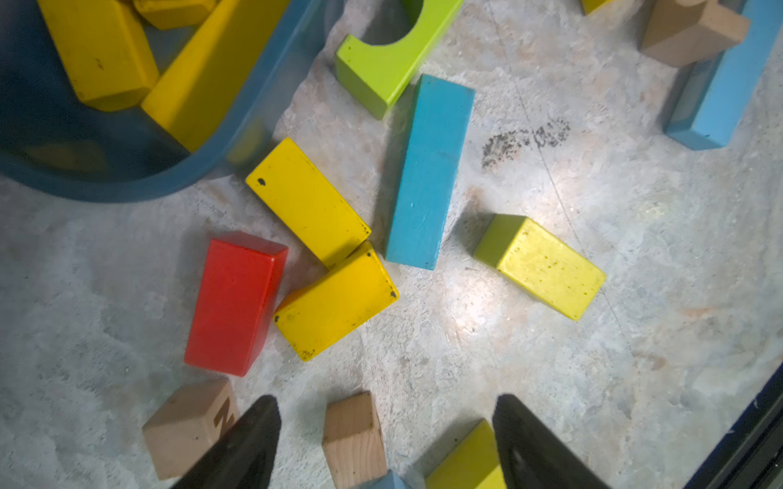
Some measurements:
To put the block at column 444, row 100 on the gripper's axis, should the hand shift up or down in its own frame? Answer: up
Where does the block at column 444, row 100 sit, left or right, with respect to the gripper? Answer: right
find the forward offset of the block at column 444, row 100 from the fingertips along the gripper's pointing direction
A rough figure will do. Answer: 9 centimetres
